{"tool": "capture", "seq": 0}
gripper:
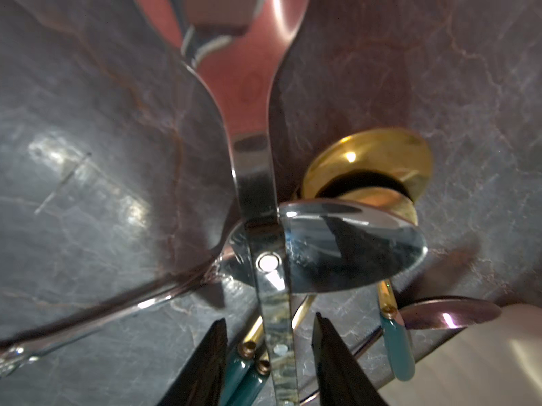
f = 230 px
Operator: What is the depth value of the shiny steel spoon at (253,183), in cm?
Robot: 6.3 cm
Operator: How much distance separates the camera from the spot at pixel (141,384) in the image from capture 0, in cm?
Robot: 11.3 cm
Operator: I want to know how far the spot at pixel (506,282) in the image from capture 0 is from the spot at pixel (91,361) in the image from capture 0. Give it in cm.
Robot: 24.7 cm
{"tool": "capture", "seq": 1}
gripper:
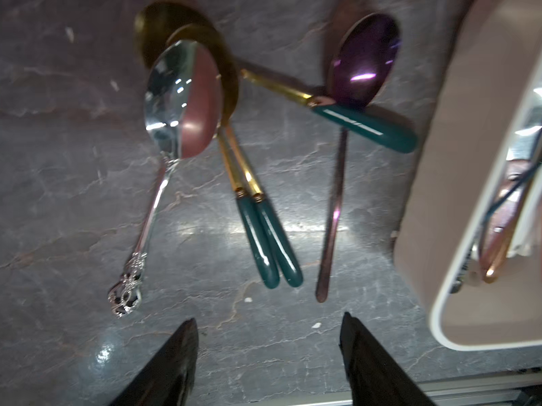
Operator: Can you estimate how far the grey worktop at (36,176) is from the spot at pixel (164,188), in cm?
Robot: 8.0 cm
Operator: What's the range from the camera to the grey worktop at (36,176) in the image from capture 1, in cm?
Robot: 14.9 cm
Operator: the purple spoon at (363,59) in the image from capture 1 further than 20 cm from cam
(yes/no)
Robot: No
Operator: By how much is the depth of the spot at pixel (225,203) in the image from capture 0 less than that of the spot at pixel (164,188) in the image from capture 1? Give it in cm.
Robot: 8.3 cm
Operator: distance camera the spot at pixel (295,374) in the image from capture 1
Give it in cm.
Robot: 26.3 cm
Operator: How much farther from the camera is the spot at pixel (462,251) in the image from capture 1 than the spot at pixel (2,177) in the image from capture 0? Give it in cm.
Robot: 6.8 cm
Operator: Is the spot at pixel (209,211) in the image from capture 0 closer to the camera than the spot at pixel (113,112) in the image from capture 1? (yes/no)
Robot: Yes
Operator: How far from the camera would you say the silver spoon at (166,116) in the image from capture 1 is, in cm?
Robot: 11.9 cm
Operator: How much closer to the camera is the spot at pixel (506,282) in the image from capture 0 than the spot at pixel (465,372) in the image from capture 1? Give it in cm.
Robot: 14.9 cm
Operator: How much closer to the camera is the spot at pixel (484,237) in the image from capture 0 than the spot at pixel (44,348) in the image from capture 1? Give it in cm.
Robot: 7.7 cm
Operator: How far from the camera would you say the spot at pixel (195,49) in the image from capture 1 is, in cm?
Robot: 10.9 cm
